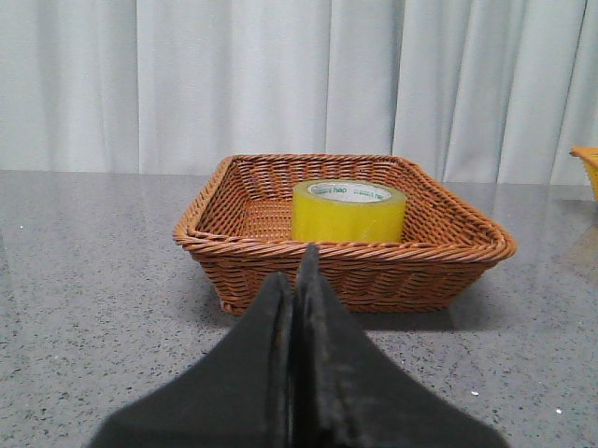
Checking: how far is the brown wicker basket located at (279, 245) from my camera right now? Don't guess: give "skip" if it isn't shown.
approximately 12 inches

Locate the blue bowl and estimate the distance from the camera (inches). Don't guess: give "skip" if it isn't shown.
skip

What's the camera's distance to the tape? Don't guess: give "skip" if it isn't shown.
approximately 16 inches

